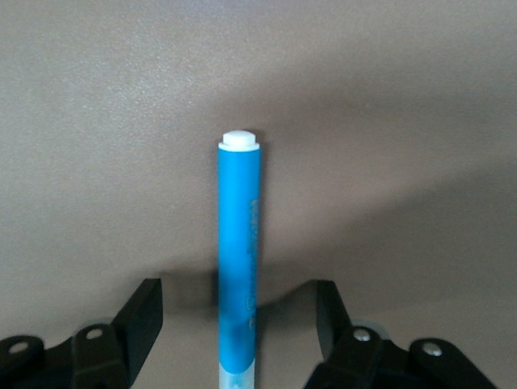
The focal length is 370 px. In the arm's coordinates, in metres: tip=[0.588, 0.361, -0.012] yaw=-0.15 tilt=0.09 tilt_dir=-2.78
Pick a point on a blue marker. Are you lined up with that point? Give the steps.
Blue marker: at (241, 256)
Spot straight below the gripper: (242, 297)
Gap right in the picture ~ 0.003 m
Gap up in the picture ~ 0.027 m
Picture right, in the arm's axes = (cos(yaw), sin(yaw)) = (cos(-0.15), sin(-0.15)) = (0.989, -0.149)
Picture up, in the arm's axes = (-sin(yaw), cos(yaw)) = (0.149, 0.989)
Move = gap right * picture right + gap up * picture up = 0.003 * (0.989, -0.149) + 0.027 * (0.149, 0.989) = (0.007, 0.026) m
Target = tip + move = (0.588, 0.361) + (0.007, 0.026) = (0.595, 0.387) m
Length of the move = sqrt(0.007**2 + 0.026**2) = 0.027 m
Lined up (within 0.02 m)? 0.027 >= 0.02, so no
